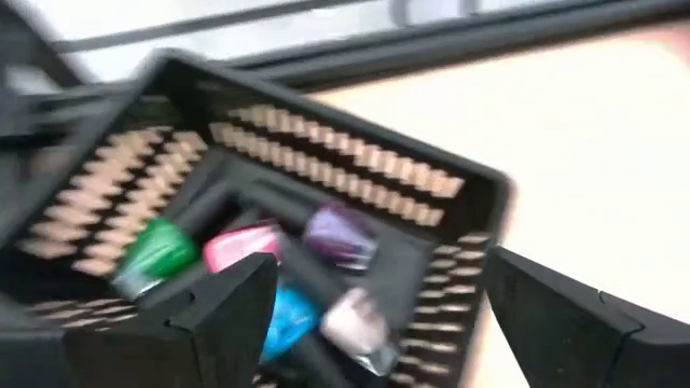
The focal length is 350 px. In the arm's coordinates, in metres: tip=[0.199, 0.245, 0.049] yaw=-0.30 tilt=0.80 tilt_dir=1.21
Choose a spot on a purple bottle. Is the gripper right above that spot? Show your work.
Purple bottle: pixel (339, 237)
Spot straight below the gripper: (364, 290)
Offset right in the image: about -0.013 m
Offset up in the image: about 0.020 m
Image right, in the arm's axes = (cos(yaw), sin(yaw)) = (cos(-0.30), sin(-0.30)) = (0.955, -0.296)
Image up, in the arm's axes = (-sin(yaw), cos(yaw)) = (0.296, 0.955)
Move = offset right * image right + offset up * image up = -0.013 * (0.955, -0.296) + 0.020 * (0.296, 0.955) = (-0.006, 0.023) m
Target = tip + move = (0.199, 0.245) + (-0.006, 0.023) = (0.193, 0.268) m
Distance to move = sqrt((-0.006)^2 + 0.023^2) = 0.024 m
Lined up (within 0.02 m)? 0.024 >= 0.02, so no
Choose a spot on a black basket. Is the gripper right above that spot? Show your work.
Black basket: pixel (195, 106)
Spot straight below the gripper: (364, 290)
Offset right in the image: about -0.082 m
Offset up in the image: about 0.082 m
Image right, in the arm's axes = (cos(yaw), sin(yaw)) = (cos(-0.30), sin(-0.30)) = (0.955, -0.296)
Image up, in the arm's axes = (-sin(yaw), cos(yaw)) = (0.296, 0.955)
Move = offset right * image right + offset up * image up = -0.082 * (0.955, -0.296) + 0.082 * (0.296, 0.955) = (-0.054, 0.103) m
Target = tip + move = (0.199, 0.245) + (-0.054, 0.103) = (0.145, 0.348) m
Distance to move = sqrt((-0.054)^2 + 0.103^2) = 0.116 m
Lined up (within 0.02 m)? 0.116 >= 0.02, so no
